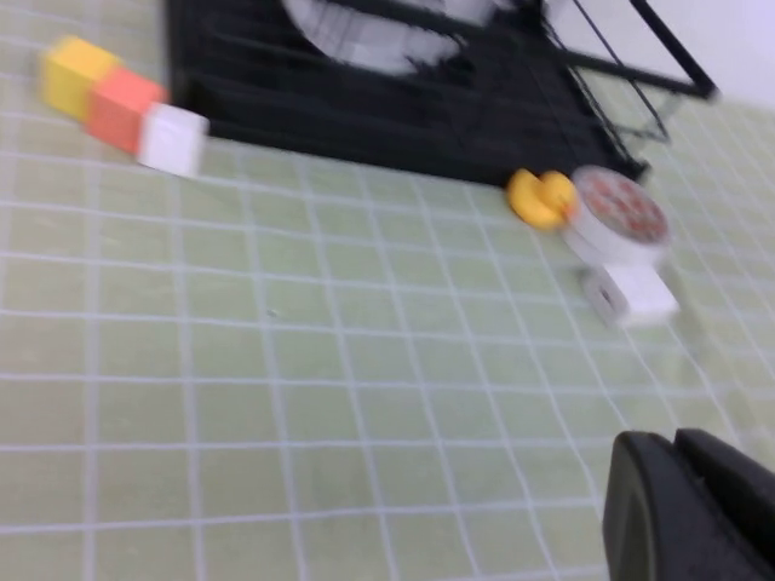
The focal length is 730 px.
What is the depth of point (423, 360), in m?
0.467
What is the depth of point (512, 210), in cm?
61.4
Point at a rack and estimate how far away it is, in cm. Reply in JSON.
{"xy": [504, 105], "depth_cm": 67.8}
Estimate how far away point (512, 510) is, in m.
0.419
